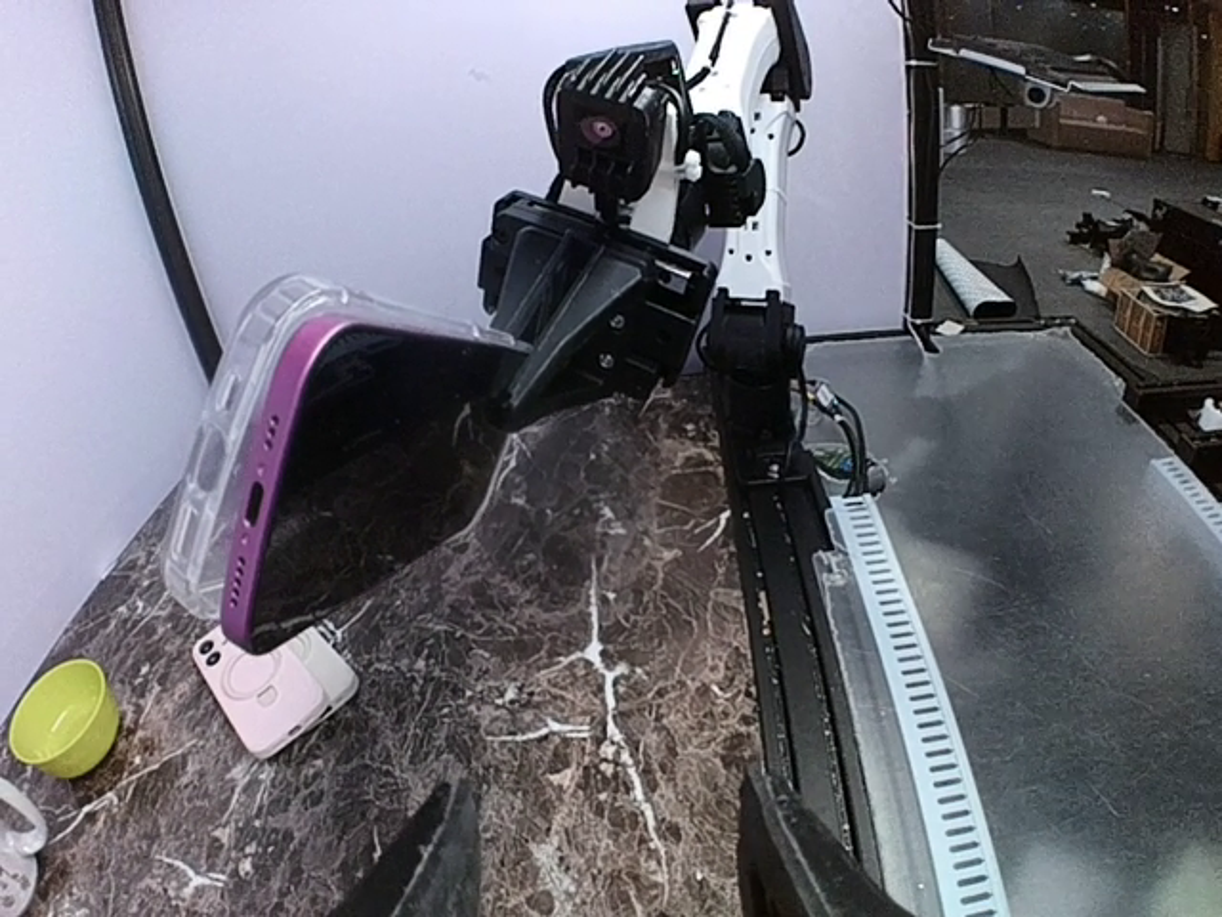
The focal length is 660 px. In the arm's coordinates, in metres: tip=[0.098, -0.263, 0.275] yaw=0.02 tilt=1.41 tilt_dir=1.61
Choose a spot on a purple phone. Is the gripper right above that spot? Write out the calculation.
Purple phone: pixel (371, 459)
Where the gripper would land: below the image
Error right in the image: about -0.048 m
Error up in the image: about 0.067 m
Image right, in the arm's axes = (cos(yaw), sin(yaw)) = (cos(0.02), sin(0.02)) = (1.000, 0.020)
Image up, in the arm's axes = (-sin(yaw), cos(yaw)) = (-0.020, 1.000)
Move = error right * image right + error up * image up = -0.048 * (1.000, 0.020) + 0.067 * (-0.020, 1.000) = (-0.049, 0.066) m
Target = tip + move = (0.098, -0.263) + (-0.049, 0.066) = (0.049, -0.197) m
Length of the move = sqrt((-0.049)^2 + 0.066^2) = 0.082 m
Lined up (within 0.02 m)? 0.082 >= 0.02, so no
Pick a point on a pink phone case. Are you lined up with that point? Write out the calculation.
Pink phone case: pixel (270, 696)
Where the gripper would land: below the image
Error right in the image: about -0.281 m
Error up in the image: about 0.213 m
Image right, in the arm's axes = (cos(yaw), sin(yaw)) = (cos(0.02), sin(0.02)) = (1.000, 0.020)
Image up, in the arm's axes = (-sin(yaw), cos(yaw)) = (-0.020, 1.000)
Move = error right * image right + error up * image up = -0.281 * (1.000, 0.020) + 0.213 * (-0.020, 1.000) = (-0.285, 0.207) m
Target = tip + move = (0.098, -0.263) + (-0.285, 0.207) = (-0.187, -0.056) m
Length of the move = sqrt((-0.285)^2 + 0.207^2) = 0.352 m
Lined up (within 0.02 m)? 0.352 >= 0.02, so no
